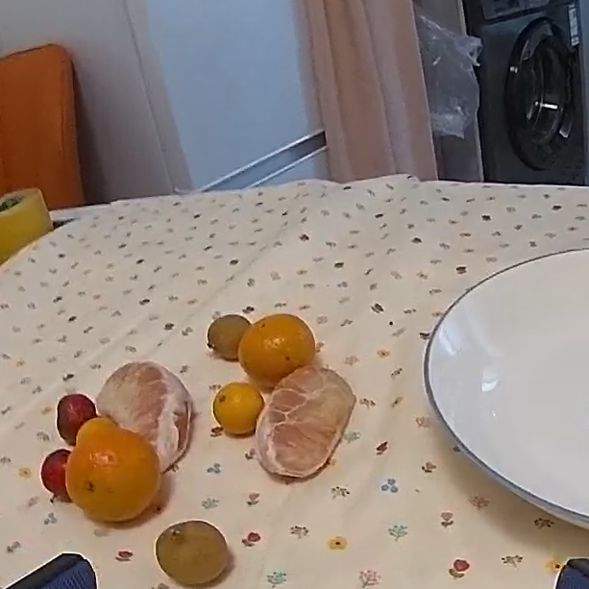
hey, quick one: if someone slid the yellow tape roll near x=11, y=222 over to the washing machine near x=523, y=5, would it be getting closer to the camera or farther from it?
farther
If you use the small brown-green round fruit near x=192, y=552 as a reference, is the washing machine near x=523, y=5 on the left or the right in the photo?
right
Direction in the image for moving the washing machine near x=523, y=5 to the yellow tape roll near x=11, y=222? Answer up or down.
down
